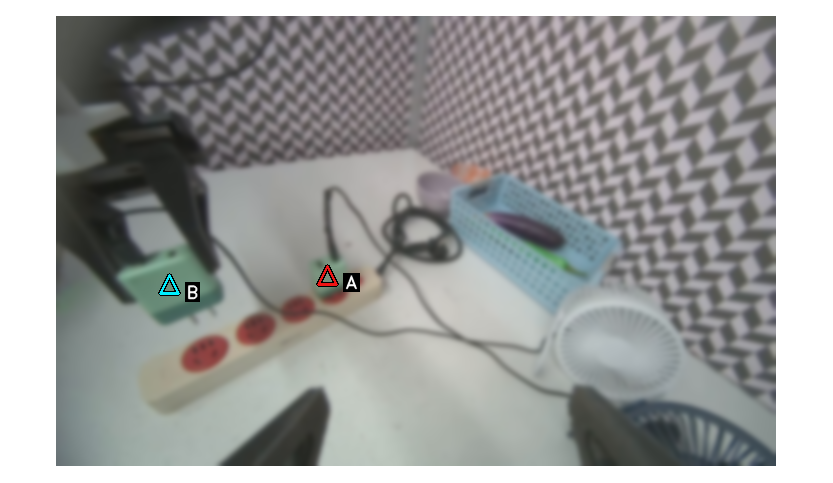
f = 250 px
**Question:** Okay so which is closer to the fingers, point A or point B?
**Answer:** point B

